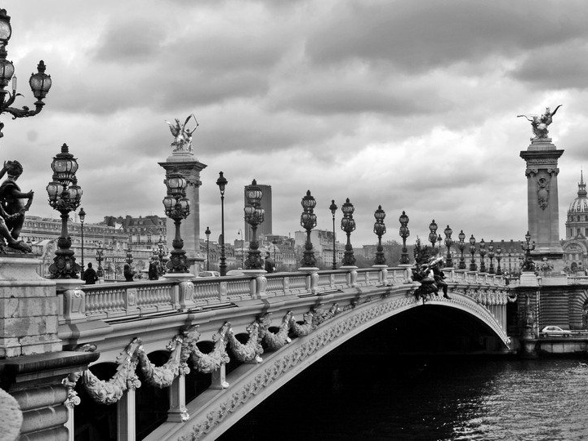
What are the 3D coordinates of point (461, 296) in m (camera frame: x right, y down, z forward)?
(9.64, 4.34, 59.66)

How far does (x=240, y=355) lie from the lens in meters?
24.8

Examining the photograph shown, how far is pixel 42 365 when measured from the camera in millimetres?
13198

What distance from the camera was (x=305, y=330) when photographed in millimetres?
29908

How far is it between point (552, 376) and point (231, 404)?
39968mm

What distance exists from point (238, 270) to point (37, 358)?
15333 millimetres

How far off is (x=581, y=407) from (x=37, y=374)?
3883cm

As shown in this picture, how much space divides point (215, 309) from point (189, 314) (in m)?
1.99

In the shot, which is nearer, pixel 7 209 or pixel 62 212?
pixel 7 209

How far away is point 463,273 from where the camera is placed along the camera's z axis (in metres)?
64.9

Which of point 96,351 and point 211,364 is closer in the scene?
point 96,351

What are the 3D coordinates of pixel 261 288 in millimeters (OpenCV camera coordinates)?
(-817, 1728, 26294)

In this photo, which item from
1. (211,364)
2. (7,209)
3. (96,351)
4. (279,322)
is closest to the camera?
(7,209)

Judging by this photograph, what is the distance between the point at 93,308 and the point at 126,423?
97.8 inches

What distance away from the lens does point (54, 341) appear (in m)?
13.9

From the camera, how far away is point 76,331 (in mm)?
15737

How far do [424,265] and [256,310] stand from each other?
73.9 feet

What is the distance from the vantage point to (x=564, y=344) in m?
74.5

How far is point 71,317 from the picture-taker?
16.2 meters

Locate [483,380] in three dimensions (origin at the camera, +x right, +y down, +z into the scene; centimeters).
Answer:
(1077, 909, 5914)

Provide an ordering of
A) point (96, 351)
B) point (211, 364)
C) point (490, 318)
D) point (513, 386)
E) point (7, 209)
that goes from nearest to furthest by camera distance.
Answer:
point (7, 209) → point (96, 351) → point (211, 364) → point (513, 386) → point (490, 318)

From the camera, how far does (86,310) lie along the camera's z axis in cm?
1730

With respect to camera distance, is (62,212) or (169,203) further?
(169,203)
